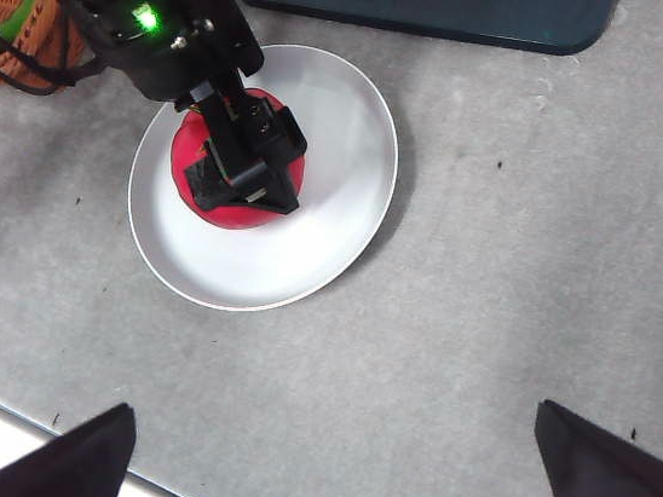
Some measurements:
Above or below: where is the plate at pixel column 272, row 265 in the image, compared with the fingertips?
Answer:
Above
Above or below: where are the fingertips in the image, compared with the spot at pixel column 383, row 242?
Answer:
Below
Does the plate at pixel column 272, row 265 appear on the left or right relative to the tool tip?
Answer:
left
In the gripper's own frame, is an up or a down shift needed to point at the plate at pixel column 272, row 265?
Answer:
down
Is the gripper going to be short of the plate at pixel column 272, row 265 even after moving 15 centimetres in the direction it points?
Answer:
Yes
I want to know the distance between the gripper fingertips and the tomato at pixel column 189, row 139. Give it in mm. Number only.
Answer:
240
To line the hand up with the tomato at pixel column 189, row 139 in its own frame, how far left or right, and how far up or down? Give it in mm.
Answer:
85 left, then 38 up
